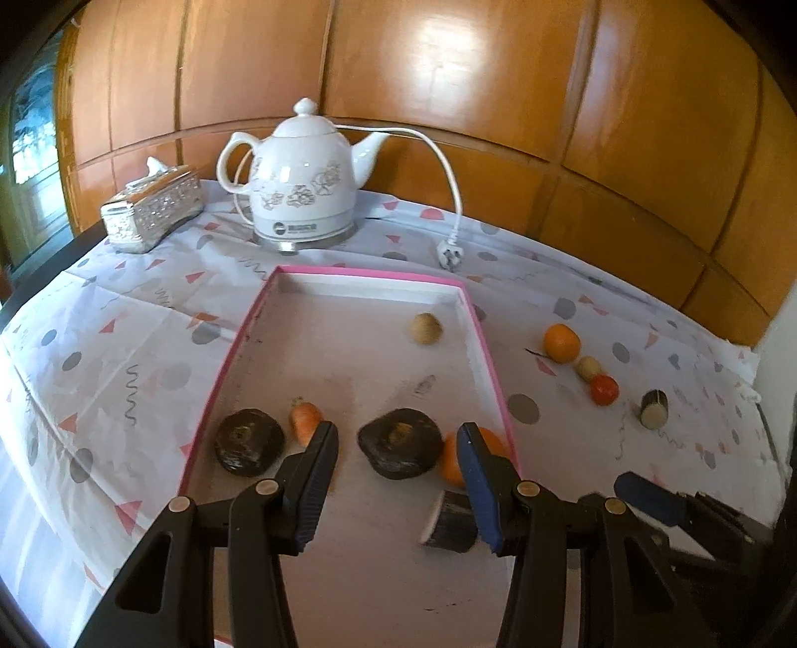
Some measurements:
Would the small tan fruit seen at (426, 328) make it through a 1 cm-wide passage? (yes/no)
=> no
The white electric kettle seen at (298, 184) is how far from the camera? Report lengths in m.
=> Roughly 0.306 m from the viewpoint.
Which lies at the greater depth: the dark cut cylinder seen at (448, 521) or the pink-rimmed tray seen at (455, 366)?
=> The pink-rimmed tray.
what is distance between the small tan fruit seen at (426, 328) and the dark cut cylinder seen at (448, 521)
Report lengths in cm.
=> About 16.3 cm.
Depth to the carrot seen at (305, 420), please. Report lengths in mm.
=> About 174 mm.
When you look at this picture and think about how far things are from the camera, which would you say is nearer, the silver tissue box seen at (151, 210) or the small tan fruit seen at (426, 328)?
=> Going with the small tan fruit.
